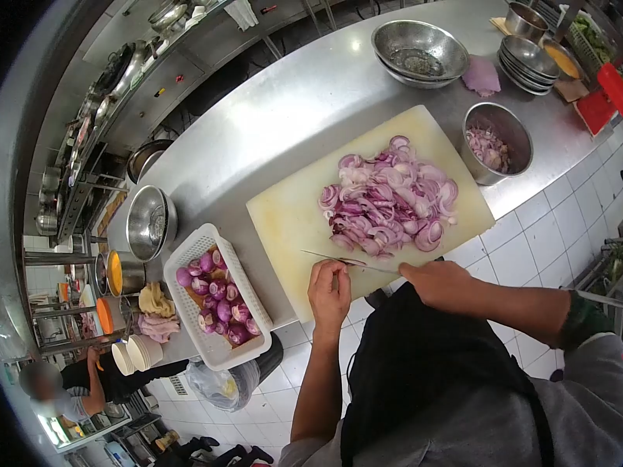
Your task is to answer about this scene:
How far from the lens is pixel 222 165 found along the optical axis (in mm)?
637

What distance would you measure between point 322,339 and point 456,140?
51.2 centimetres

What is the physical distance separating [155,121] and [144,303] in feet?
5.407

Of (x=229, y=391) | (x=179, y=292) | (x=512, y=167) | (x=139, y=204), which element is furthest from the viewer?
(x=229, y=391)

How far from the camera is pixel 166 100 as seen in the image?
1.386 m

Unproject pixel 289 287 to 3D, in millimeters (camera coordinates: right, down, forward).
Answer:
(-48, 114, 503)

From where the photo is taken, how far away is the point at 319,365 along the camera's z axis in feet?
1.288

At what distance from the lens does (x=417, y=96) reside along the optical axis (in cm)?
48.6

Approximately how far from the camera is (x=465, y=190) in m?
0.392

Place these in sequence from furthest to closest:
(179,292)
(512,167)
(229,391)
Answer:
(229,391) → (179,292) → (512,167)

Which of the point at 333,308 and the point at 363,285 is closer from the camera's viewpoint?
the point at 333,308

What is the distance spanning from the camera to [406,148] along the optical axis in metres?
0.433

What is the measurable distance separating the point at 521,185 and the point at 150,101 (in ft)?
6.995

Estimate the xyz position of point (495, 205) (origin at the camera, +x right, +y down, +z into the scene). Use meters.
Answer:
(0.402, -0.063, 0.412)

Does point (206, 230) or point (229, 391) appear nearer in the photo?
point (206, 230)

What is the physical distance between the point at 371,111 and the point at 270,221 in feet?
1.172

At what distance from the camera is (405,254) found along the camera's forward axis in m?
0.439

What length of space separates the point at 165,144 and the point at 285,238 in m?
1.069

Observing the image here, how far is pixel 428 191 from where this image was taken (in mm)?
399

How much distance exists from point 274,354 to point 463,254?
1.309 meters

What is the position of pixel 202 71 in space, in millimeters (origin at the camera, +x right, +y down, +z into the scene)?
(-814, -1145, 1296)

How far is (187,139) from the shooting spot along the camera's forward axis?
0.716 meters

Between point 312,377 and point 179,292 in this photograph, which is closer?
point 312,377
